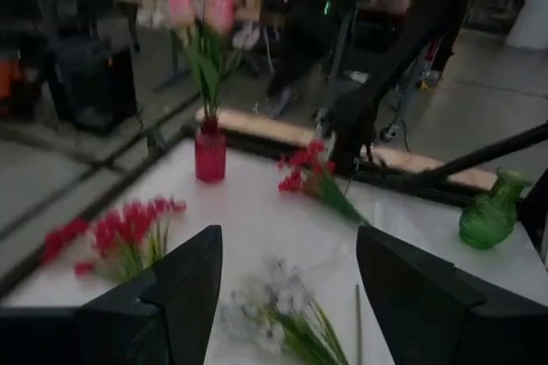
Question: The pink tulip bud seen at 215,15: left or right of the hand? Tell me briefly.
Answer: I'd say left.

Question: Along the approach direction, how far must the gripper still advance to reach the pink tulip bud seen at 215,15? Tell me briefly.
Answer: The pink tulip bud seen at 215,15 is 36.1 cm ahead.

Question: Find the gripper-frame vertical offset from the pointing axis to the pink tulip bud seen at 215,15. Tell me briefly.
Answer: Should be 11.6 cm up.

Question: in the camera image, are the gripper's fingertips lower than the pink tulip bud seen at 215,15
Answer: Yes.

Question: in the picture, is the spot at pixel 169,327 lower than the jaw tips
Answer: Yes.

